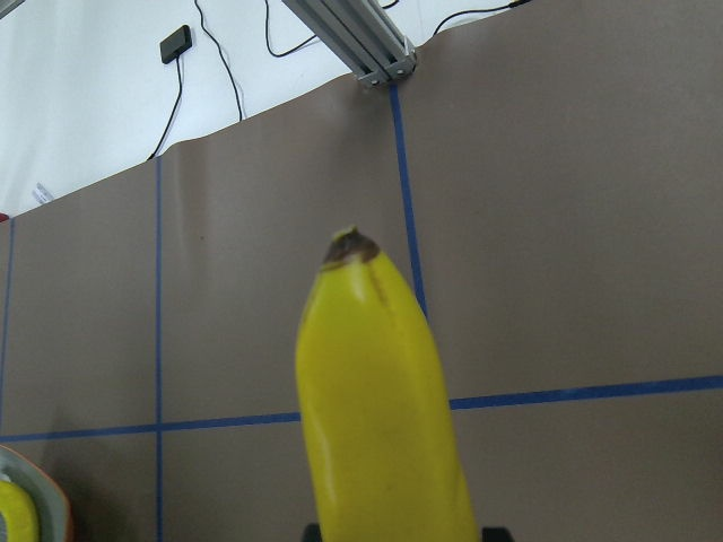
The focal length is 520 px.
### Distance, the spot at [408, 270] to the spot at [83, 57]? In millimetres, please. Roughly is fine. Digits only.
1024

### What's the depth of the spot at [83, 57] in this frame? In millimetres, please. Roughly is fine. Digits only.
1163

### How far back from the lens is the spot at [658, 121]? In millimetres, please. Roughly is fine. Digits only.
459

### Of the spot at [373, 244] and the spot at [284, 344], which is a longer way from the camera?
spot at [284, 344]

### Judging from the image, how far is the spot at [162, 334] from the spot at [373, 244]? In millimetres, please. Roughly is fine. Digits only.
668

